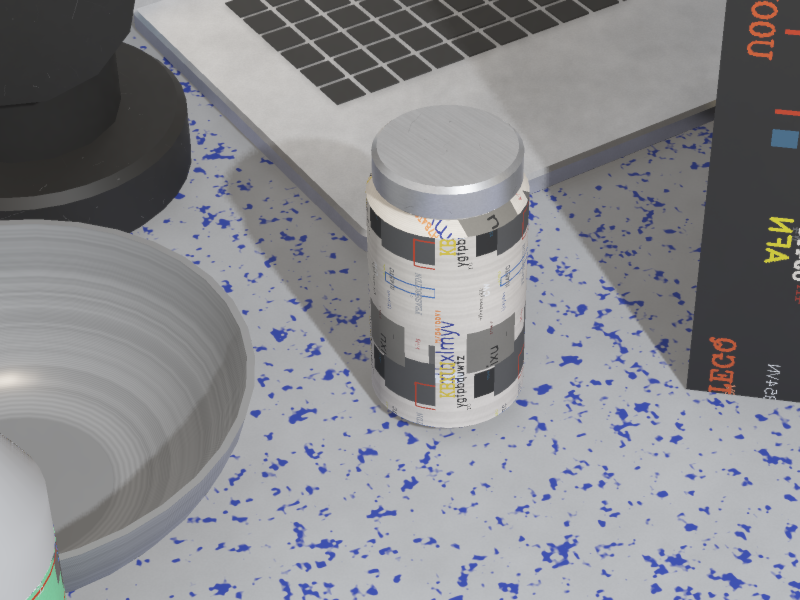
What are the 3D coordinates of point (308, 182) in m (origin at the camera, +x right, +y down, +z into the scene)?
(-0.041, -0.053, 0.907)

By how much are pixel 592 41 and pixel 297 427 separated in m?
0.30

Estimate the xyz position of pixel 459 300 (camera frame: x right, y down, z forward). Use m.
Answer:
(0.022, 0.000, 0.746)

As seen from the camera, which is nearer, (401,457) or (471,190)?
(471,190)

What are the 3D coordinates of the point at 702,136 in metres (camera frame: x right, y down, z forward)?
(0.143, -0.078, 0.949)

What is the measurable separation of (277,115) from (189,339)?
0.19 metres

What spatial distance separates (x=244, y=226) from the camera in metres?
0.90

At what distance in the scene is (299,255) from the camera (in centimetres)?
88.2

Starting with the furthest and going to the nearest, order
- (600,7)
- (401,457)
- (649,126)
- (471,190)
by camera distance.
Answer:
(600,7), (649,126), (401,457), (471,190)

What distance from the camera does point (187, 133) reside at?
36.14 inches

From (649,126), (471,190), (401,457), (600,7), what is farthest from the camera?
(600,7)

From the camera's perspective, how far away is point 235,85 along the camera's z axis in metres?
0.97

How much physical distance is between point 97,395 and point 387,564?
0.474ft

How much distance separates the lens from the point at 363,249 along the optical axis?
0.88 metres

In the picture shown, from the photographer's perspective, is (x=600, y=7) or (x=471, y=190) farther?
(x=600, y=7)

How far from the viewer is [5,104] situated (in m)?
0.84

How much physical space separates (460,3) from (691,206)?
0.615 feet

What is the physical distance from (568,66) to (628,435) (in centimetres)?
25.0

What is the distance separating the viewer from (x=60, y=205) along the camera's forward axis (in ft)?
2.83

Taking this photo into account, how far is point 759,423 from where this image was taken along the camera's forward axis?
2.607 feet

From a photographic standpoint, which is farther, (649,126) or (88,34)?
(649,126)

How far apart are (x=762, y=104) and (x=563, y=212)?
19.6cm

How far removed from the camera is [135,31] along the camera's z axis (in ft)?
3.37
